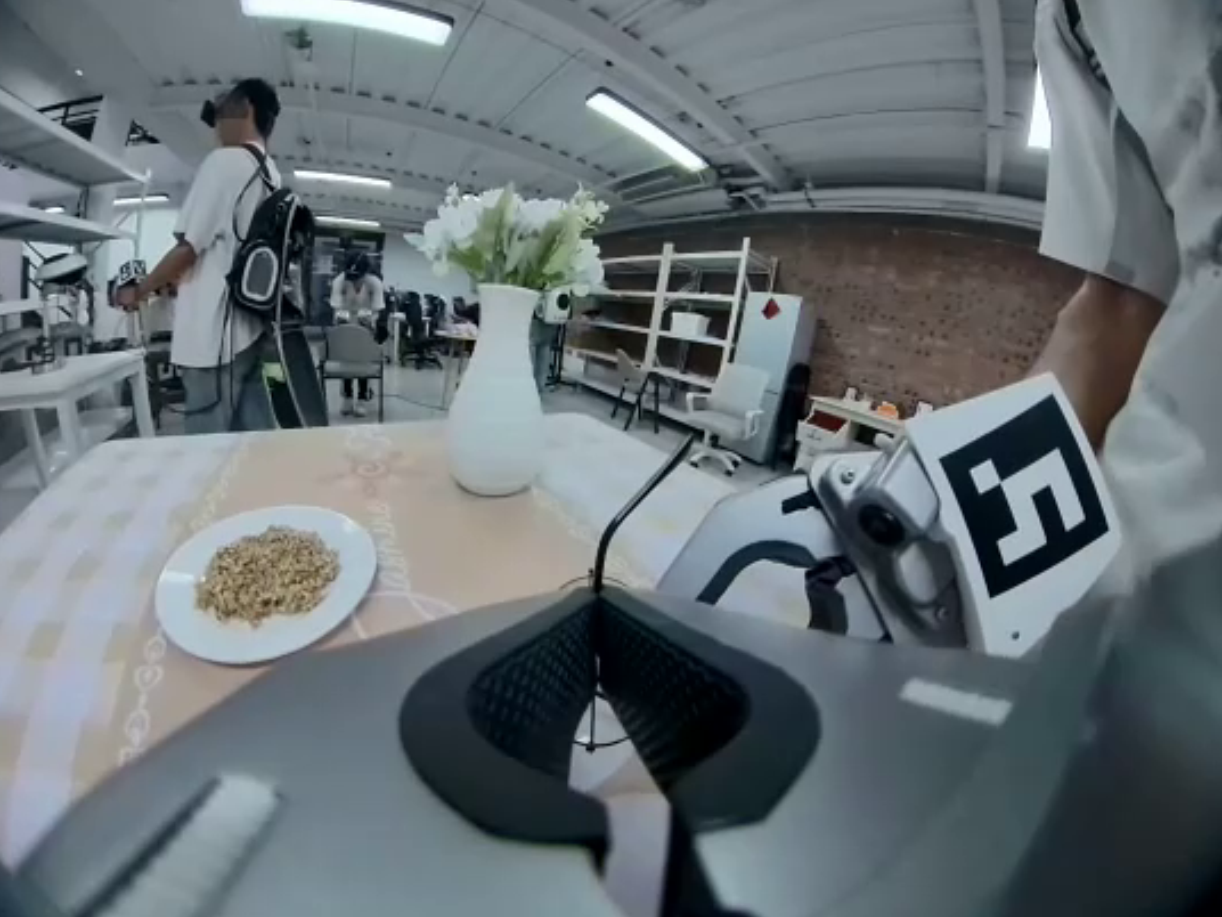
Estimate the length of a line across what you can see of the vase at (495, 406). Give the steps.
Actual size ≈ 19.8 cm
Edge pixels: (495, 286), (495, 496)
Apparent size = 496 - 286 = 210 px
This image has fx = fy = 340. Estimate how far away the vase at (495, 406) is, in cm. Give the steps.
Distance from the camera = focal length * actual size / apparent size = 340 * 19.8 / 210 = 32.1 cm
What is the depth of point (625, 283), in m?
4.84
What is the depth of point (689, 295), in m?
3.56
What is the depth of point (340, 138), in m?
2.79
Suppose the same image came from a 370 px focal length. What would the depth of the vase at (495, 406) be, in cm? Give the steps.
Distance from the camera = focal length * actual size / apparent size = 370 * 19.8 / 210 = 34.9 cm
